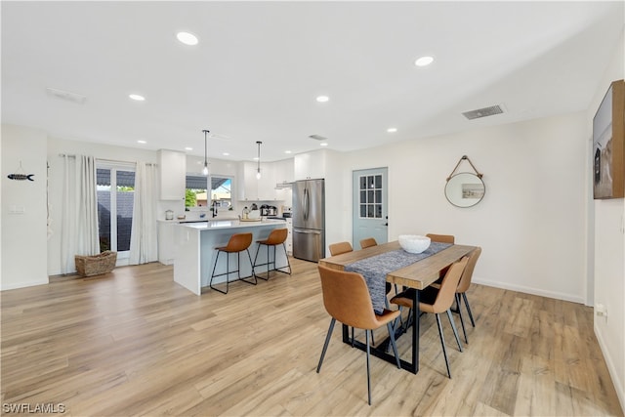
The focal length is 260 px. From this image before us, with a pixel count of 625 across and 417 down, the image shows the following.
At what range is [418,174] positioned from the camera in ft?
15.7

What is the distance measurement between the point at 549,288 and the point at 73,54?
19.1ft

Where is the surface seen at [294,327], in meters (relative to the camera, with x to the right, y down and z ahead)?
(-0.19, 1.28, 2.77)

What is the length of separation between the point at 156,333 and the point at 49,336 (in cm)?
103

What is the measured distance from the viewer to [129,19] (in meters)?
1.66

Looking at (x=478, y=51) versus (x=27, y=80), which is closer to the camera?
(x=478, y=51)

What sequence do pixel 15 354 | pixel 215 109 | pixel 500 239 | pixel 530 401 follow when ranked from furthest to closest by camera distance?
1. pixel 500 239
2. pixel 215 109
3. pixel 15 354
4. pixel 530 401

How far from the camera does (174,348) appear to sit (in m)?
2.38

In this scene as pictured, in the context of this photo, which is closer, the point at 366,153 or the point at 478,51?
the point at 478,51

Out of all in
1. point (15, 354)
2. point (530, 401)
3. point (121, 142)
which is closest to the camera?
point (530, 401)

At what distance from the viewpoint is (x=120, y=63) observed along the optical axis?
218 centimetres

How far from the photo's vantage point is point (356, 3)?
153 centimetres

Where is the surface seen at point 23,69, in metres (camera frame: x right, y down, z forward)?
(-2.54, -1.22, 2.27)

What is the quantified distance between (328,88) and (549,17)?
168 centimetres

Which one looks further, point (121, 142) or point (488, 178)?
point (121, 142)

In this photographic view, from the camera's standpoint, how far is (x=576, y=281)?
3.37 m

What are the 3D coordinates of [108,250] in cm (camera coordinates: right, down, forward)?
(-417, 86, 529)

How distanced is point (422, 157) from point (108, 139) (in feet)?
18.8

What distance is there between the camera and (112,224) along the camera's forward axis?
5.41m

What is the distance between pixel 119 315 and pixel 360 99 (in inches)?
148

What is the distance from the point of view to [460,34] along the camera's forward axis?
1808 mm

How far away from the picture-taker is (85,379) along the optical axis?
196 cm

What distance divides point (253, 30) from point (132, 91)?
1.74 meters
